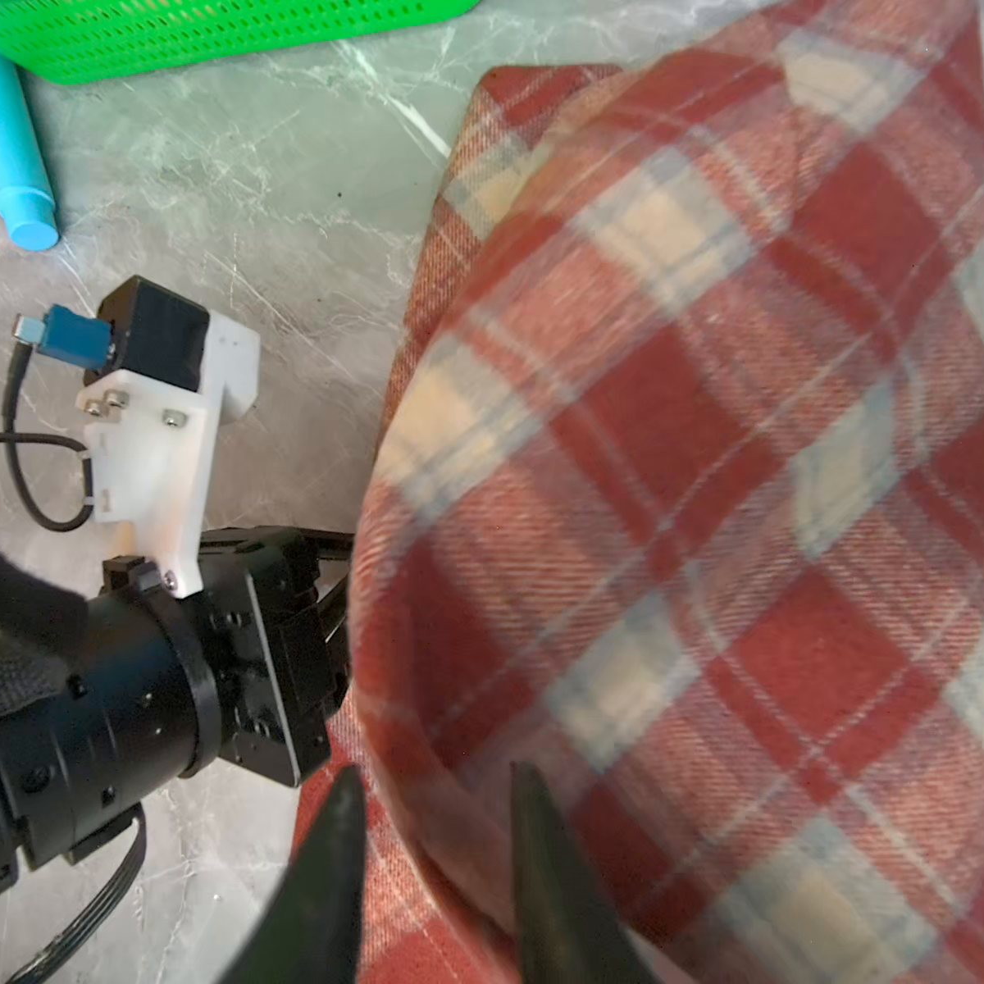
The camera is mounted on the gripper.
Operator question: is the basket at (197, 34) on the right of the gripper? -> No
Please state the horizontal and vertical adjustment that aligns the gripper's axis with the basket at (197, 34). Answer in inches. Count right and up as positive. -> -4.9, 6.0
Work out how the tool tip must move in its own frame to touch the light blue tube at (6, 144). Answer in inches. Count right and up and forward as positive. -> -9.9, 4.1, 12.5
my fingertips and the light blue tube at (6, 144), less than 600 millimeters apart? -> Yes
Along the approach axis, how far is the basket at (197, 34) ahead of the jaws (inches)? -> 12.0
